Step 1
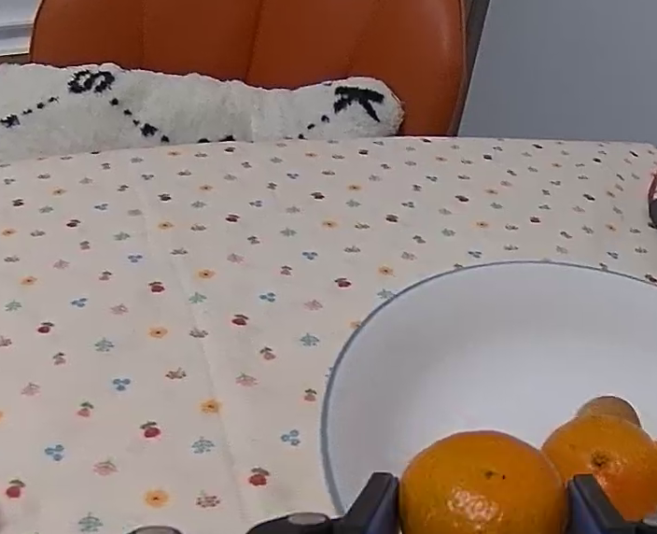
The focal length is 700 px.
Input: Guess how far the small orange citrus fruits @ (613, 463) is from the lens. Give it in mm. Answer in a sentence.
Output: The small orange citrus fruits @ (613, 463) sit about 195 mm away.
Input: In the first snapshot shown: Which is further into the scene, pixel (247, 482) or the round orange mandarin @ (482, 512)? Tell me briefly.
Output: Pixel (247, 482).
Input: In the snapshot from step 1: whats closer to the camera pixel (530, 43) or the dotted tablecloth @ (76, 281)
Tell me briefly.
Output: Should be the dotted tablecloth @ (76, 281).
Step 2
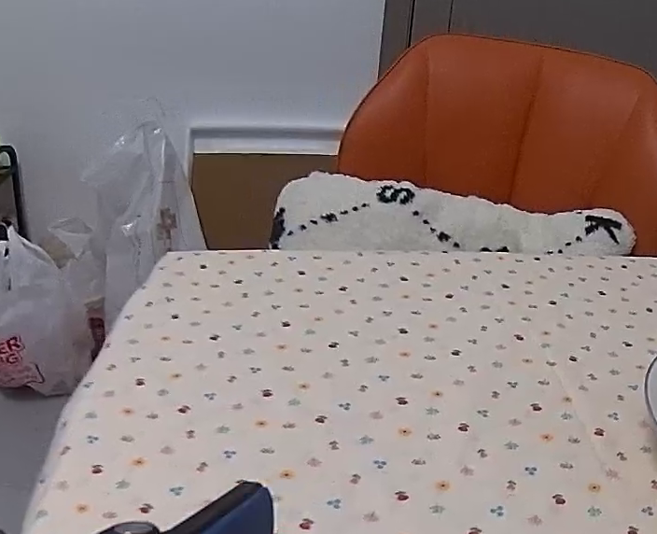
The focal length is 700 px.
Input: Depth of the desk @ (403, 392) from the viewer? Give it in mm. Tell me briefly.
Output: Around 458 mm.
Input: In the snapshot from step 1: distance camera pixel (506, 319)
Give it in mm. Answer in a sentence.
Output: The camera is 281 mm from pixel (506, 319).
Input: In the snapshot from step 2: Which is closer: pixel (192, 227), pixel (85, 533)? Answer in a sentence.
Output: The closer one is pixel (85, 533).
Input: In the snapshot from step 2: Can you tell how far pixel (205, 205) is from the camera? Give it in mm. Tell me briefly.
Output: 1829 mm or so.
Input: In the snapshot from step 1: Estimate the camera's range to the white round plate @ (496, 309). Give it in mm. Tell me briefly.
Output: 280 mm, roughly.
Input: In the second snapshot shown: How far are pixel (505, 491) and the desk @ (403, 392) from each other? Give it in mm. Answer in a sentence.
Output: It's about 108 mm.
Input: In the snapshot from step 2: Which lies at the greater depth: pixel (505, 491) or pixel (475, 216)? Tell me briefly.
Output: pixel (475, 216)
